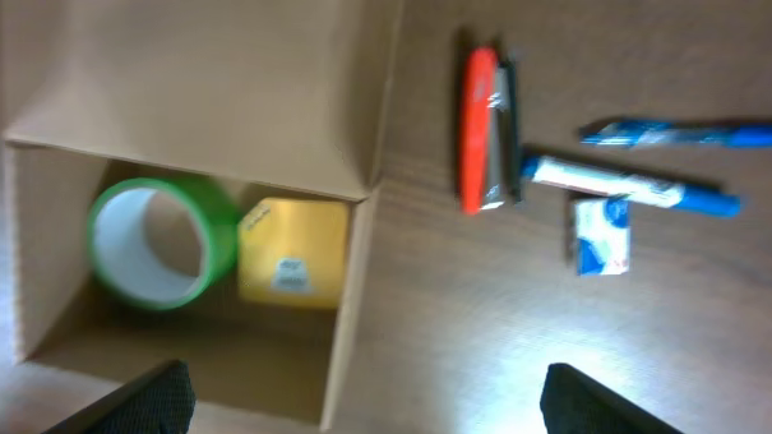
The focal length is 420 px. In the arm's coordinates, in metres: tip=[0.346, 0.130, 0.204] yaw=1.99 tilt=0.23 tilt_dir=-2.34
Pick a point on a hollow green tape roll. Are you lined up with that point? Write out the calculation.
Hollow green tape roll: pixel (156, 287)
Where the gripper would land: (396, 214)
Error right in the image ~ -0.172 m
Error up in the image ~ -0.052 m
Image right, in the arm's axes = (cos(yaw), sin(yaw)) = (cos(1.99), sin(1.99)) = (-0.407, 0.913)
Image up, in the arm's axes = (-sin(yaw), cos(yaw)) = (-0.913, -0.407)
Move = error right * image right + error up * image up = -0.172 * (-0.407, 0.913) + (-0.052) * (-0.913, -0.407) = (0.117, -0.136) m
New position = tip + move = (0.346, 0.130) + (0.117, -0.136) = (0.463, -0.006) m
Length of the move = sqrt(0.117**2 + (-0.136)**2) = 0.179 m
Lined up (within 0.02 m)? 0.179 >= 0.02, so no
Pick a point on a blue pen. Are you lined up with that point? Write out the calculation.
Blue pen: pixel (606, 183)
Where the gripper would land: (396, 214)
Error right in the image ~ 0.138 m
Error up in the image ~ 0.027 m
Image right, in the arm's axes = (cos(yaw), sin(yaw)) = (cos(1.99), sin(1.99)) = (-0.407, 0.913)
Image up, in the arm's axes = (-sin(yaw), cos(yaw)) = (-0.913, -0.407)
Move = error right * image right + error up * image up = 0.138 * (-0.407, 0.913) + 0.027 * (-0.913, -0.407) = (-0.081, 0.115) m
New position = tip + move = (0.346, 0.130) + (-0.081, 0.115) = (0.265, 0.245) m
Length of the move = sqrt((-0.081)**2 + 0.115**2) = 0.141 m
Lined up (within 0.02 m)? 0.141 >= 0.02, so no
